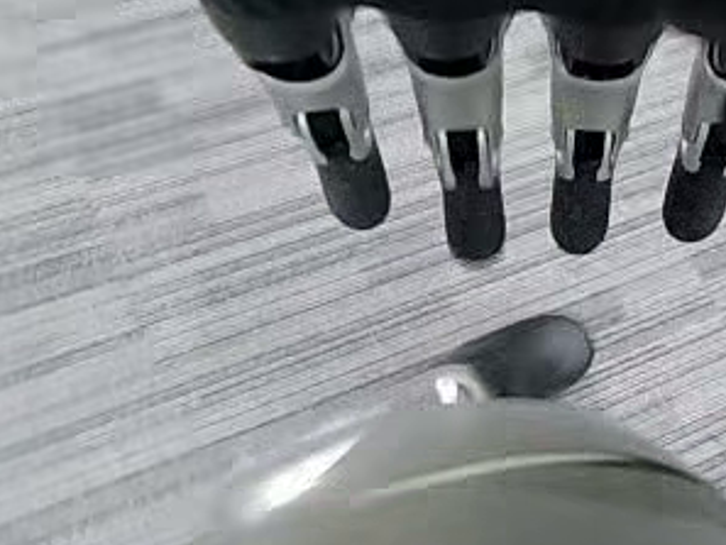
How much depth separates the spot at pixel (429, 52) from the spot at pixel (705, 438)?
Answer:
46.3 centimeters.
Tell me if the spot at pixel (157, 172) is beyond 200 centimeters from the camera. Answer yes or no.
Answer:
No.
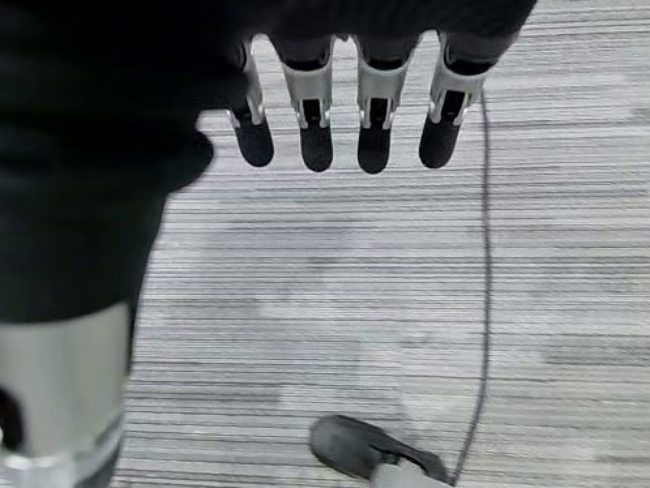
Tell me if the spot at pixel (268, 369) is beyond 95 centimeters from the camera. Answer yes or no.
Answer:
No.
